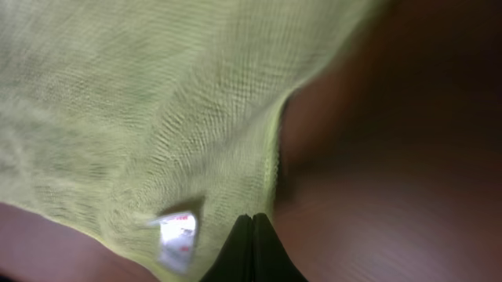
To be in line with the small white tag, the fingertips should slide 4.1 centimeters left.
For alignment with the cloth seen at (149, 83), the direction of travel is left.
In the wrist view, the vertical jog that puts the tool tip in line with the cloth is 4.8 centimeters up.
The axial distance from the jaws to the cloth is 3.9 centimeters.
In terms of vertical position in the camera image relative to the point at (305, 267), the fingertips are further up.
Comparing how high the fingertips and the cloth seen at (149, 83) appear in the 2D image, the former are lower.
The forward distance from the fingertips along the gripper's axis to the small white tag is 4.2 centimeters.
